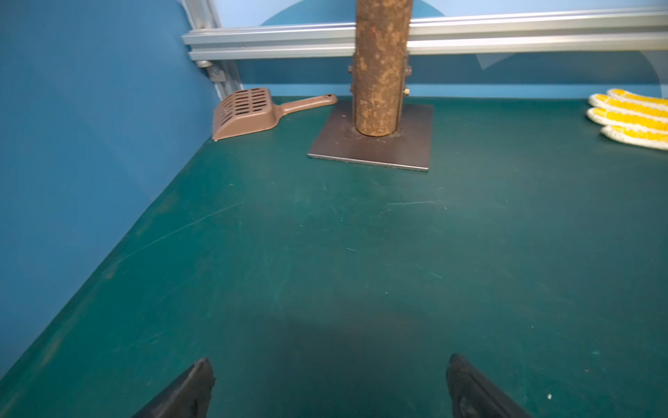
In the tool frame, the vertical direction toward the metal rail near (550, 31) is up.
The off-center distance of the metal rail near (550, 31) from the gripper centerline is 26.1 cm to the right.
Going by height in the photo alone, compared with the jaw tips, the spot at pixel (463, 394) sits lower.
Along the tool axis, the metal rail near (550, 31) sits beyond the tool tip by 27.7 cm.
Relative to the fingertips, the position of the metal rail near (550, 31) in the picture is higher.
